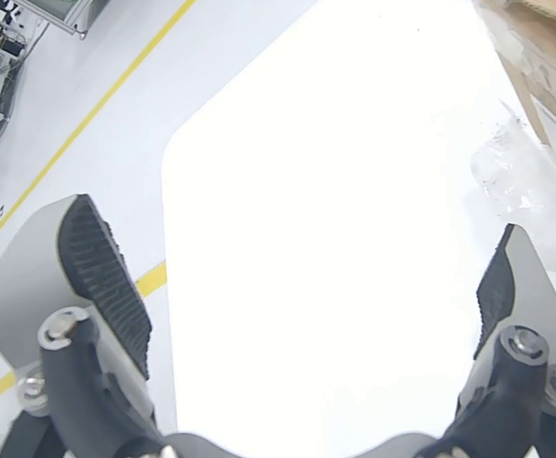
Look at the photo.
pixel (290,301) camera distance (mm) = 373
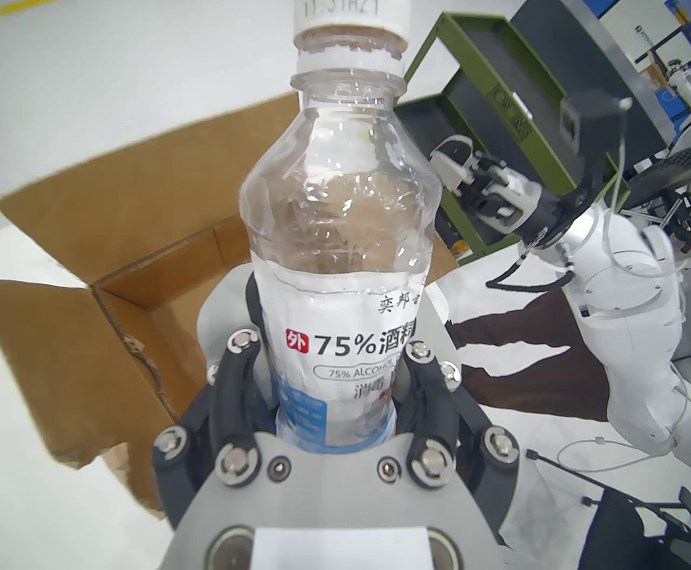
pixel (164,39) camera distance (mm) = 1237
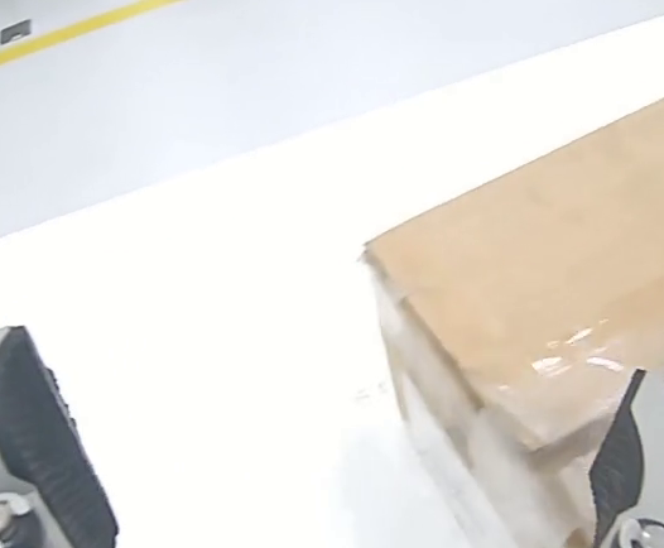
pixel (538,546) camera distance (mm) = 194
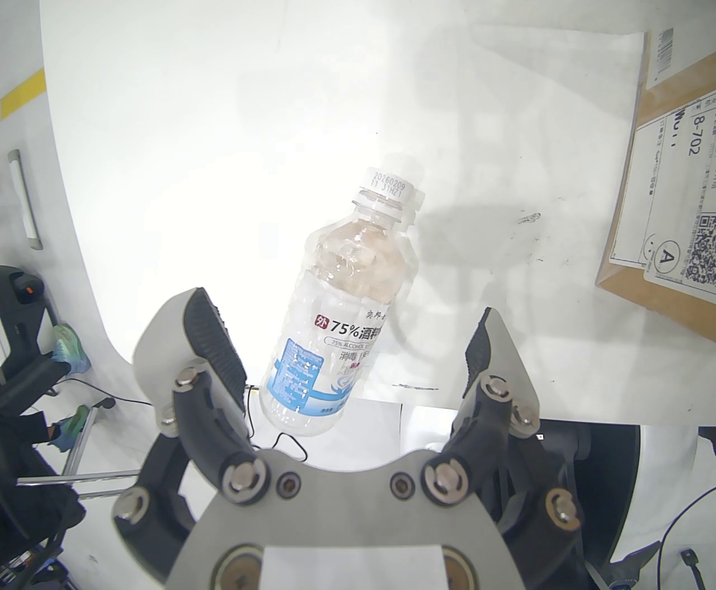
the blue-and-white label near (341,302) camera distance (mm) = 146
